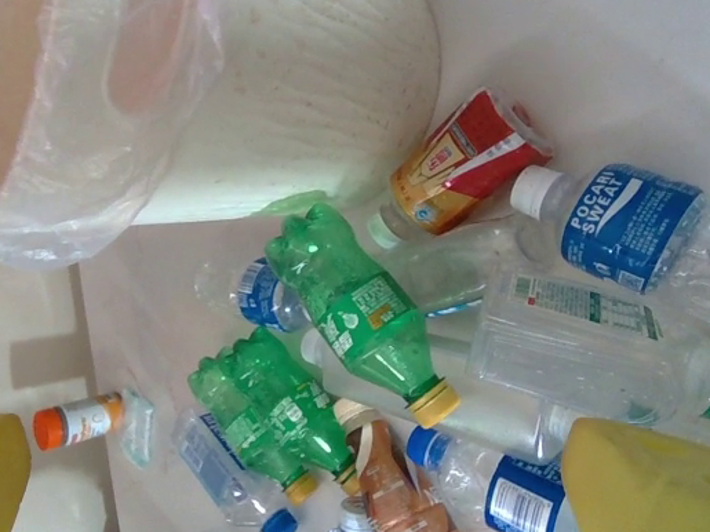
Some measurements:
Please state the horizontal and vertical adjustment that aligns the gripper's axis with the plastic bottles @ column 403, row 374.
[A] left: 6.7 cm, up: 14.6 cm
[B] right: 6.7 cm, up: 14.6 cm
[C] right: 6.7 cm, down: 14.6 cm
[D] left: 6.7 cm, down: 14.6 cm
[C]
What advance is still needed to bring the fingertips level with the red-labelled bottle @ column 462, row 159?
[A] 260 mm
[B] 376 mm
[A]
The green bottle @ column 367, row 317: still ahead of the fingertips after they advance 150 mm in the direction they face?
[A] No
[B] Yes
[B]
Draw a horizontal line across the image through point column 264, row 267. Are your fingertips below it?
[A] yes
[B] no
[A]
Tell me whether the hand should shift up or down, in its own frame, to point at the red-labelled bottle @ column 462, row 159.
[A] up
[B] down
[B]
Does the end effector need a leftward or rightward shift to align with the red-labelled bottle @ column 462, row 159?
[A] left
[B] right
[B]
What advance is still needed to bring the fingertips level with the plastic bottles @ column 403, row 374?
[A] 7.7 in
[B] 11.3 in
[A]
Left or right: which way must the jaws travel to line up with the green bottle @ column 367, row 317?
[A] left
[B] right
[B]
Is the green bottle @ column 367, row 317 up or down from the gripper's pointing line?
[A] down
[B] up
[A]
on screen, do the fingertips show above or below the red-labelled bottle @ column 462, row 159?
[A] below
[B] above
[A]
